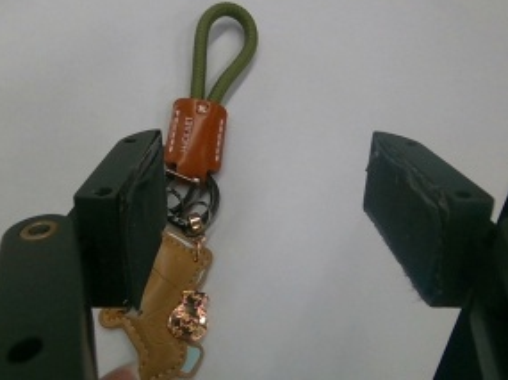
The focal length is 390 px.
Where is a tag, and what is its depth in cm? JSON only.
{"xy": [193, 148], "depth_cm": 16.9}
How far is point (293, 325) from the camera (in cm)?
16.2
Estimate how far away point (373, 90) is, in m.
0.220
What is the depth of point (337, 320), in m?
0.167
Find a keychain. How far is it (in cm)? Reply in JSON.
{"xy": [164, 329], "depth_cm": 14.7}
